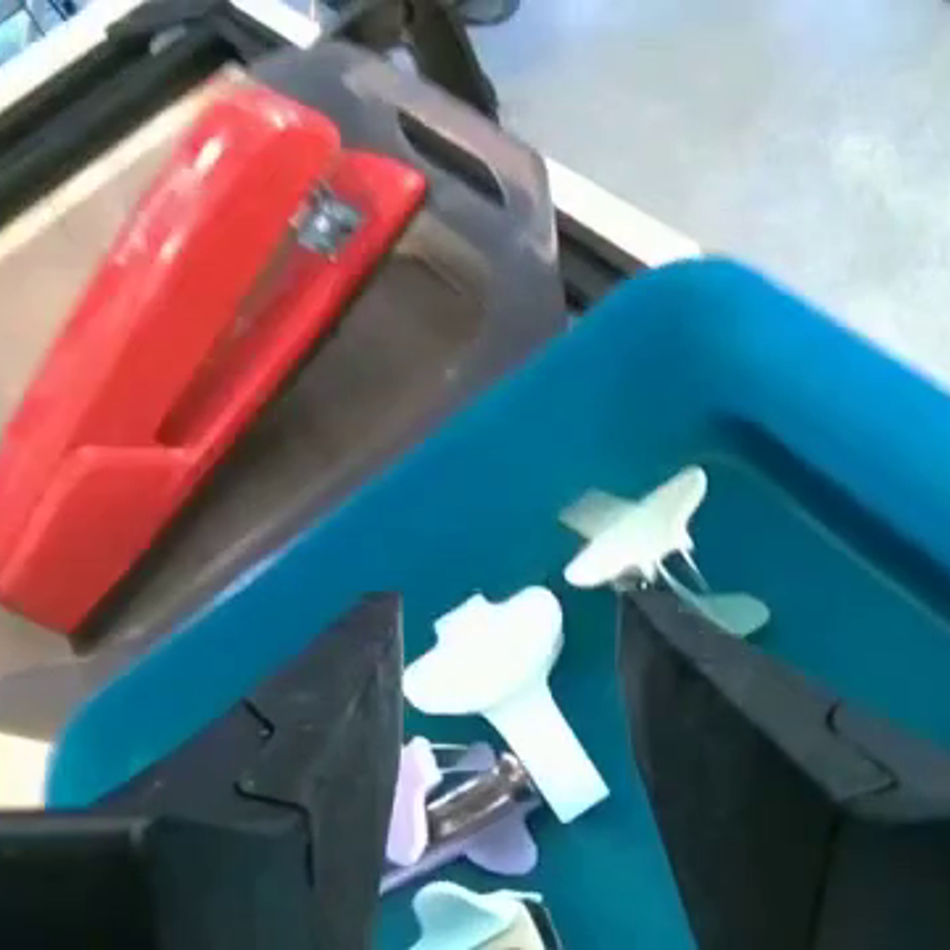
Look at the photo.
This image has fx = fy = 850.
- To drag the slim bright red stapler at (270, 215) toward the middle of the image, which side of it do you hold, right or left?
= right
- If air were blown at the slim bright red stapler at (270, 215) from the outside inward toward the photo's middle, which way would the slim bright red stapler at (270, 215) be pushed, right or left?
= right
